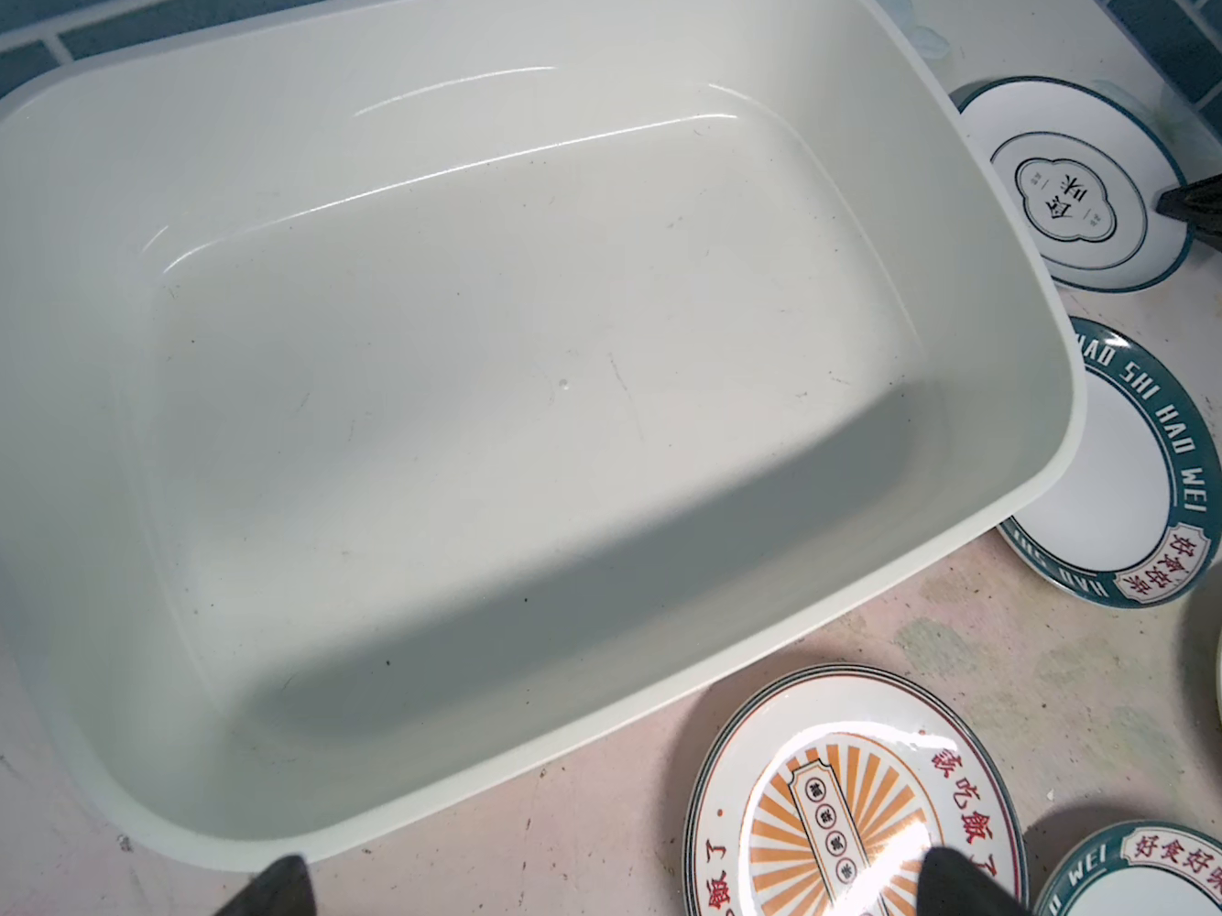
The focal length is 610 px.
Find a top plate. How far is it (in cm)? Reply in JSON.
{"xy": [1085, 168], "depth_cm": 46.5}
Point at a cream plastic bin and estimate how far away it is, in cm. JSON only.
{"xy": [504, 332], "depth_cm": 35.0}
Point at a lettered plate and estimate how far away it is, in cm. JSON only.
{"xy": [1121, 534], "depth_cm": 39.0}
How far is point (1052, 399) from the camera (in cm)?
30.2
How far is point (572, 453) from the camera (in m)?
0.341
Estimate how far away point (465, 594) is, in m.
0.314
